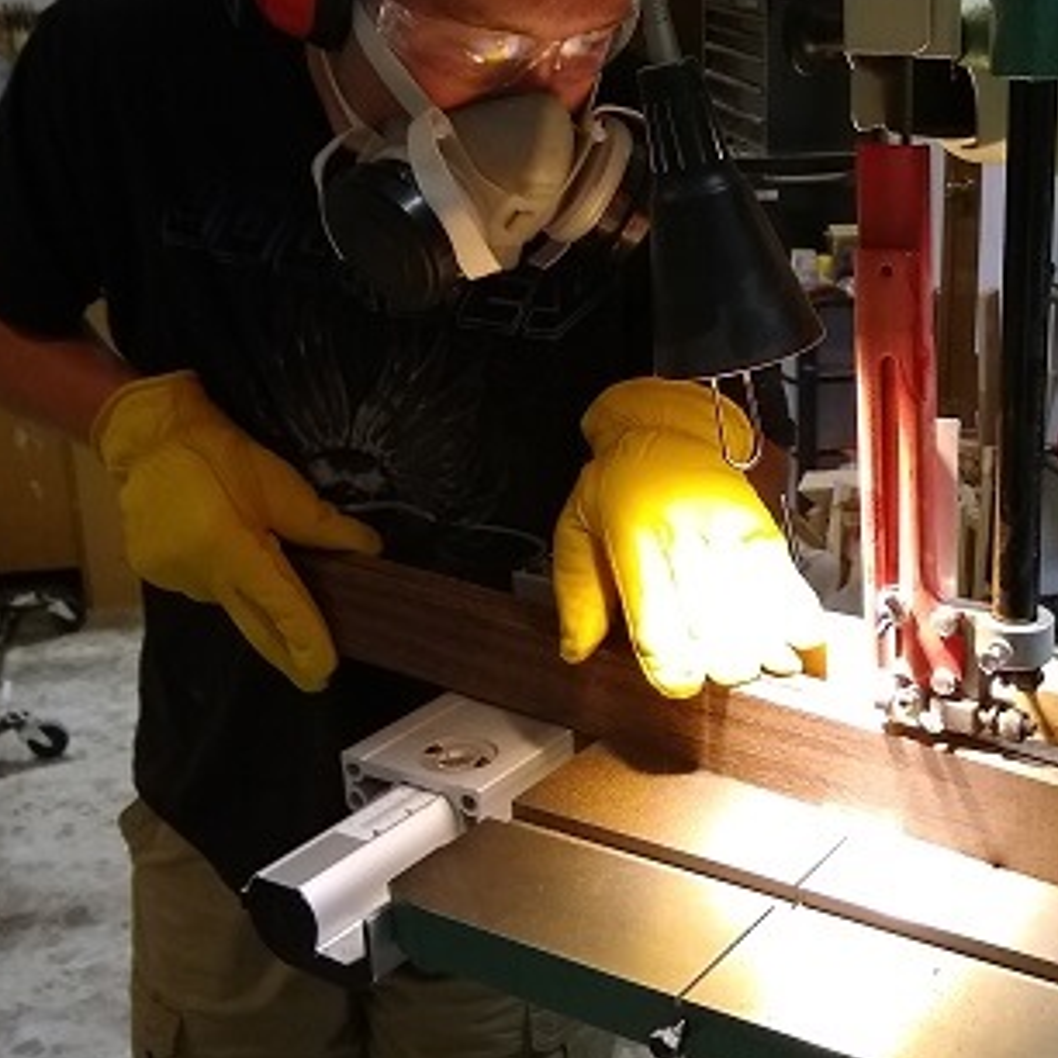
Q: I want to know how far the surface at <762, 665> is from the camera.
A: About 123 centimeters.
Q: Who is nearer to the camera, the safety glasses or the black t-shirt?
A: The safety glasses.
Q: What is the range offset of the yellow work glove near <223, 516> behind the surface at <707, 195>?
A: About 31 centimeters.
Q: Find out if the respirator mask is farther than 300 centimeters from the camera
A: Nope.
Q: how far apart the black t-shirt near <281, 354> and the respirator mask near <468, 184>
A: About 25 centimeters.
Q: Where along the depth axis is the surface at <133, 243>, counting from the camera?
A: About 145 centimeters.
